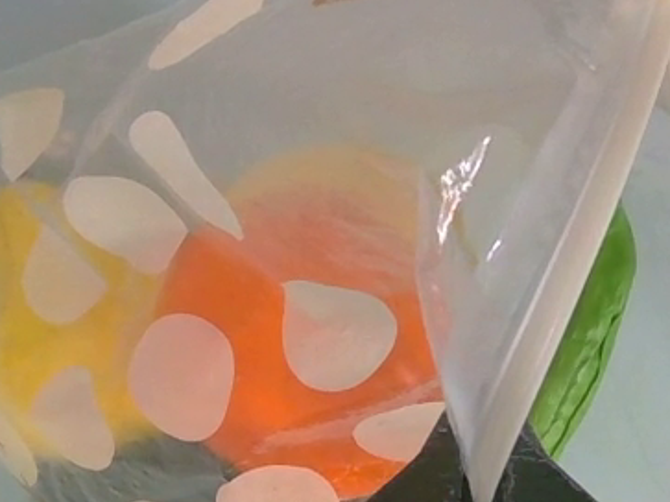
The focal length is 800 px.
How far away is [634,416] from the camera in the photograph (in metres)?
0.36

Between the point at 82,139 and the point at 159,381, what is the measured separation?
0.291ft

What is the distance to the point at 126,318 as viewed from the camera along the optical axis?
0.23m

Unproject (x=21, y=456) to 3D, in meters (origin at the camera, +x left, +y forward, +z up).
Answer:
(0.097, 0.270, -0.065)

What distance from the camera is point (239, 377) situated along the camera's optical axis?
0.20 m

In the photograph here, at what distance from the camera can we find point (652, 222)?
1.196ft

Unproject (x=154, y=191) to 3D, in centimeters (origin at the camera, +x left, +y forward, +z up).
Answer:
(4.8, 23.6, 1.6)

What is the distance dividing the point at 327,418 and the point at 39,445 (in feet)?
0.39

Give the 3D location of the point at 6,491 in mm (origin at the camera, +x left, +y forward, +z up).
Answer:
(106, 282, -80)

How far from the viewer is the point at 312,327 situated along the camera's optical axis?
0.19 meters

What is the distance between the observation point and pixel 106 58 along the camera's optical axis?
28.6 cm

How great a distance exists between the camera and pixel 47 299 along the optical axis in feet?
0.83

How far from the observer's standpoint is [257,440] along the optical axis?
0.20 meters

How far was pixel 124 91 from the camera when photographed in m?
0.27

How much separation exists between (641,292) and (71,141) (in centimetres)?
24.9
